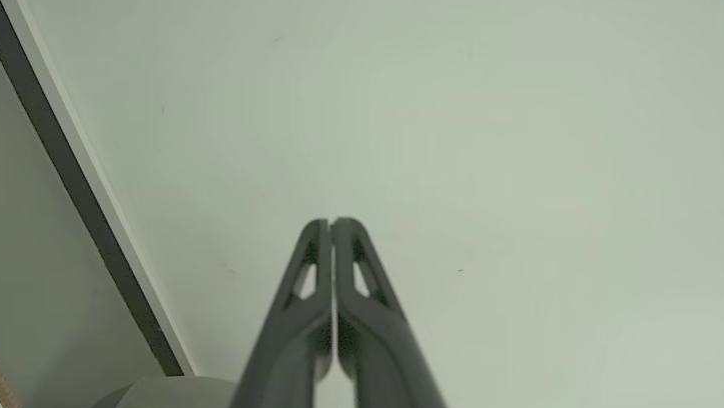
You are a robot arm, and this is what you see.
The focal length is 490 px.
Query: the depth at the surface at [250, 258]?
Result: Depth: 30.4 inches.
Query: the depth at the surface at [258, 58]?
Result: Depth: 23.5 inches.
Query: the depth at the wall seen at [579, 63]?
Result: Depth: 24.0 inches.
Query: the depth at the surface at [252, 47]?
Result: Depth: 23.3 inches.
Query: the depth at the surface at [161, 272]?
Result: Depth: 31.1 inches.
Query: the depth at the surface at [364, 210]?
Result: Depth: 28.3 inches.
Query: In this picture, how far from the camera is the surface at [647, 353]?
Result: Its depth is about 34.8 inches.
